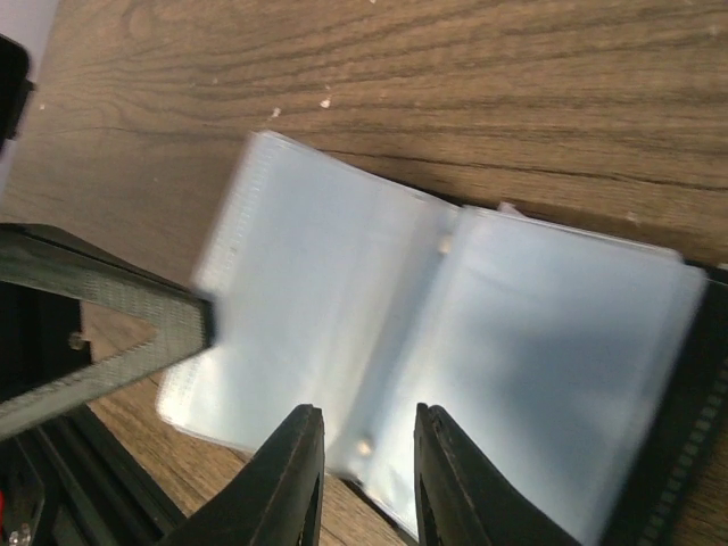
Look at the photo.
Q: For my depth test, please say which of the spot at pixel 321,98 and the spot at pixel 647,469 is the farther object. Answer in a sentence.
A: Between the spot at pixel 321,98 and the spot at pixel 647,469, the object deeper in the scene is the spot at pixel 321,98.
Q: Where along the depth axis is the spot at pixel 393,324, counting from the camera? Answer in a sentence.
A: Looking through the camera, the spot at pixel 393,324 is about 142 mm away.
Q: Checking: how far is the spot at pixel 693,353 from my camera right now? Answer in a sentence.
A: Relative to the camera, the spot at pixel 693,353 sits at a depth of 100 mm.
Q: Which one is closer up, the spot at pixel 232,345 or the spot at pixel 606,373? Answer in a sentence.
A: Between the spot at pixel 232,345 and the spot at pixel 606,373, the one more in the foreground is the spot at pixel 606,373.
Q: Tell me the distance from the camera to the spot at pixel 353,195. Answer in a sentence.
A: The depth at the spot at pixel 353,195 is 135 mm.
Q: How far off is the spot at pixel 606,373 from the spot at pixel 321,98? Answer in a sentence.
A: Between the spot at pixel 321,98 and the spot at pixel 606,373, the distance is 158 mm.
